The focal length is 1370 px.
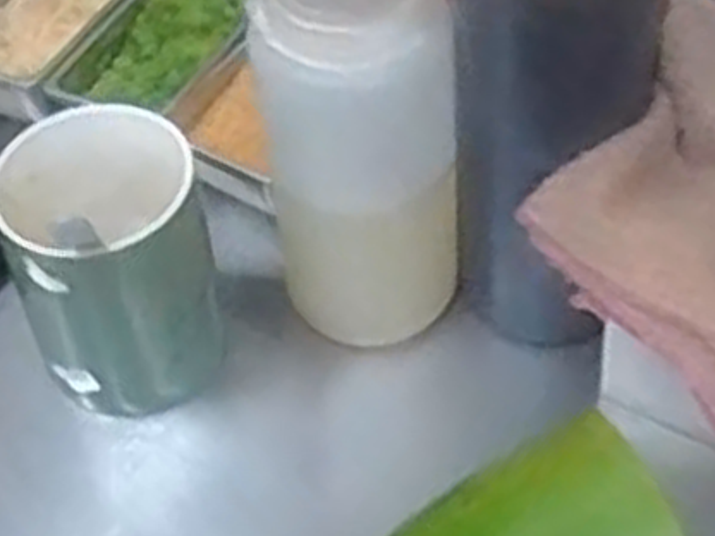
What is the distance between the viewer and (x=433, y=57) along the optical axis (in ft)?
1.745

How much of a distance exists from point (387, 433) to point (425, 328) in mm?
55

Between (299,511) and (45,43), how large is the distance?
0.889ft

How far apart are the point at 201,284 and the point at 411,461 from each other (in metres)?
0.138

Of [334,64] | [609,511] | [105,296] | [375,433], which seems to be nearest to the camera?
[609,511]

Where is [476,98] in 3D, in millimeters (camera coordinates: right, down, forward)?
(48, -68, 553)

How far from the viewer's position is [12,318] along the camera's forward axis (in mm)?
658

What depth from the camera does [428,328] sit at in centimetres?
64.6

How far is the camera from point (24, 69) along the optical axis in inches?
27.93

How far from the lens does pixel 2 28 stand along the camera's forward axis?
720mm

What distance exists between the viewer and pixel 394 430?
0.656 meters

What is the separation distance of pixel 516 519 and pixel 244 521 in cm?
21.9

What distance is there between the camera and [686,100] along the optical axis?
53.7 cm

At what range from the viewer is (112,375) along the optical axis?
618mm

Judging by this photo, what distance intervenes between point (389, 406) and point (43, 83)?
0.232 metres

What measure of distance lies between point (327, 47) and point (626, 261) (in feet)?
0.454

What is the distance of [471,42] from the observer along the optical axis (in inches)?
21.01

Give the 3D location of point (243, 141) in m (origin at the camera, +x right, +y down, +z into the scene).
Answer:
(-0.055, -0.061, 0.664)

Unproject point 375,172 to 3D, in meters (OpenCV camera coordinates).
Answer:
(0.007, -0.038, 0.552)

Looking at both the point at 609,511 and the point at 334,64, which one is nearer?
the point at 609,511

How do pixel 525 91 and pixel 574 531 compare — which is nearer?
pixel 574 531

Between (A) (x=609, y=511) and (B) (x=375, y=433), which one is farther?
(B) (x=375, y=433)

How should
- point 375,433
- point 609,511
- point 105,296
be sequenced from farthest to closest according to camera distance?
point 375,433, point 105,296, point 609,511
